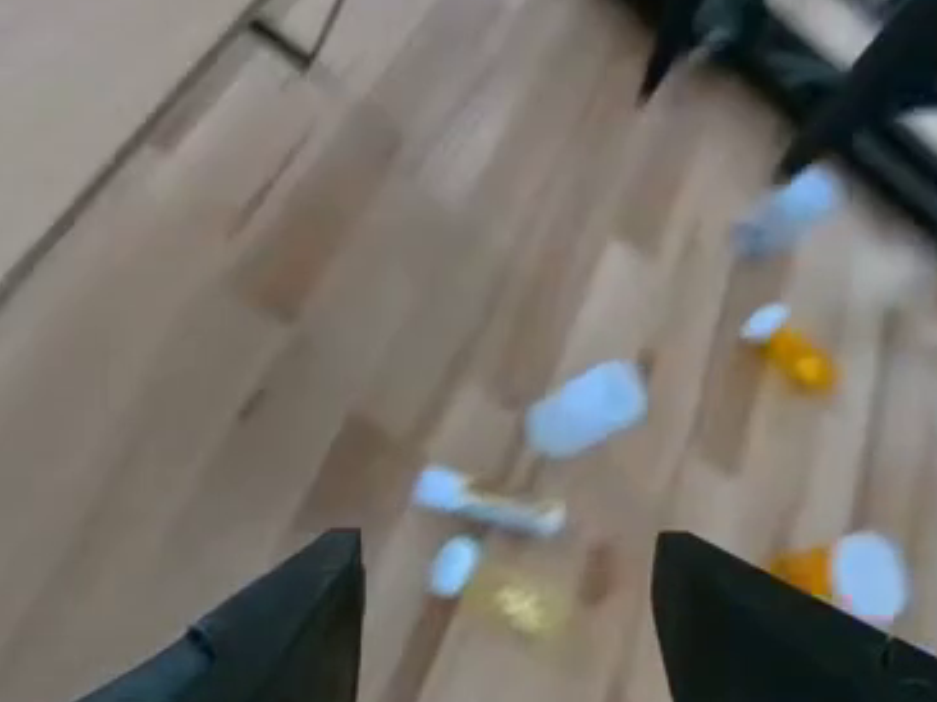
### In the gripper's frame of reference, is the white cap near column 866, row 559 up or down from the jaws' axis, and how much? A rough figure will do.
Down by 6 in.

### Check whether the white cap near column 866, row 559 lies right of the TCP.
Yes.

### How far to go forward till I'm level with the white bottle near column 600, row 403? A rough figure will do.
11 in.

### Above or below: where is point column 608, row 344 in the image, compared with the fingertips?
Above.

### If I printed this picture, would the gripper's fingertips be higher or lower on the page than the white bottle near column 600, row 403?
Lower.

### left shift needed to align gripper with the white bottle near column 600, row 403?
No.

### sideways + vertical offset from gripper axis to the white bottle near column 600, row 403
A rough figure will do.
Right by 2 in; down by 3 in.

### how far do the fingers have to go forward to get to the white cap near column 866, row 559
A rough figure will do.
11 in.

